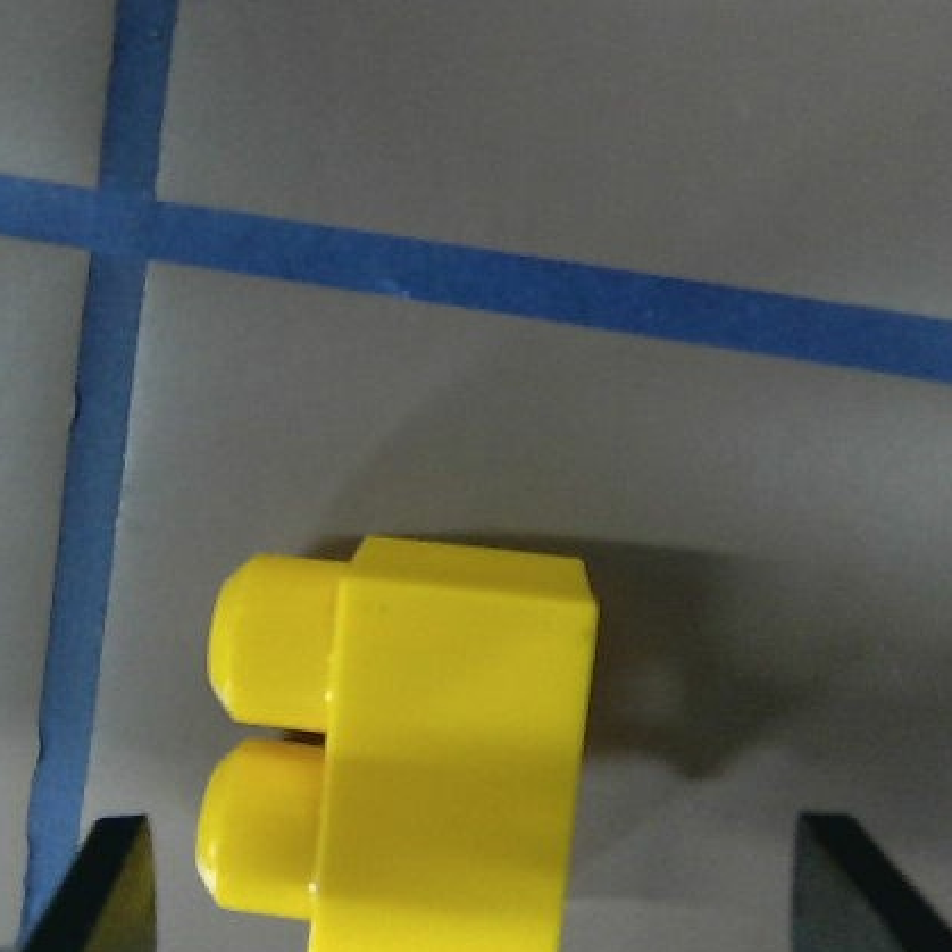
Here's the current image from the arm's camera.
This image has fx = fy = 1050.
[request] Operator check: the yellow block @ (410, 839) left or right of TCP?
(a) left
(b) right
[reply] a
